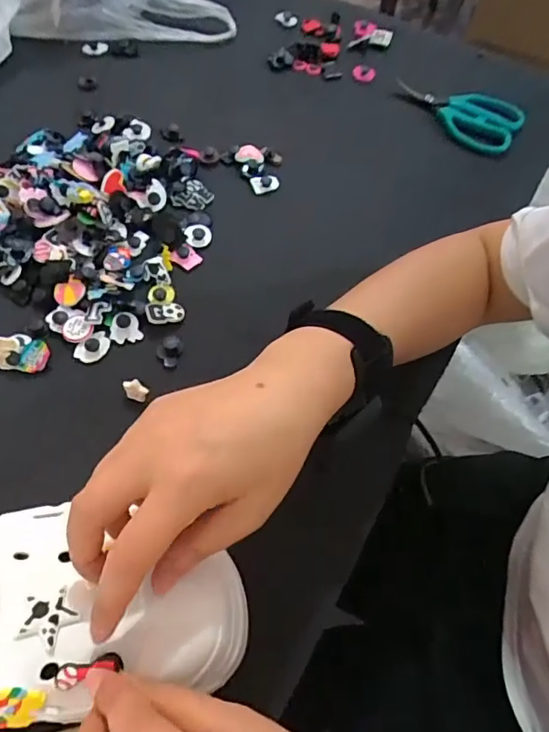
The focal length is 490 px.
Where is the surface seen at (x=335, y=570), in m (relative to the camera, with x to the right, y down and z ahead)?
(0.041, 0.137, 0.331)

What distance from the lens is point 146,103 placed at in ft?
2.143

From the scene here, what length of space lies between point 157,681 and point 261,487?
0.098 metres

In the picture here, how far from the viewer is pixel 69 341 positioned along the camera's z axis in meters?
0.399

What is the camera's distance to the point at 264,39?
630mm

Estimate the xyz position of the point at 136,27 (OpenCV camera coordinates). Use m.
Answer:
(-0.166, -0.408, 0.595)

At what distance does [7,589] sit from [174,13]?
673mm

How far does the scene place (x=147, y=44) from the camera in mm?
597

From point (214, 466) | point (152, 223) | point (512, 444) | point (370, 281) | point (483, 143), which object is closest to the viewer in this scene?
point (214, 466)

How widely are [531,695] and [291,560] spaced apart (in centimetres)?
24.1

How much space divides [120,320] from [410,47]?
0.524 meters

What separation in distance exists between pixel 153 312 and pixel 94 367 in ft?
0.210

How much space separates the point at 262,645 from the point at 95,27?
67.6 cm

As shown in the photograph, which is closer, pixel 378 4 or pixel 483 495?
pixel 483 495

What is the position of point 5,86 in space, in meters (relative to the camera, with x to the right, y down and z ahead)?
(-0.299, -0.311, 0.550)

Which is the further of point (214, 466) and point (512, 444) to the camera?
point (512, 444)

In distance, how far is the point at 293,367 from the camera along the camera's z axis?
263mm

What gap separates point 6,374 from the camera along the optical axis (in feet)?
1.274

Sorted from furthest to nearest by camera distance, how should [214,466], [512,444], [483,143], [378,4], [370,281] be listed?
[378,4] > [512,444] > [483,143] > [370,281] > [214,466]

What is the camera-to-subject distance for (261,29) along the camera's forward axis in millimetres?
631

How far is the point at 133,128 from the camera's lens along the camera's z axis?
1.688ft

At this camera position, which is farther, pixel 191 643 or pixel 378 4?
pixel 378 4

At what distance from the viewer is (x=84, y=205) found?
0.444 meters
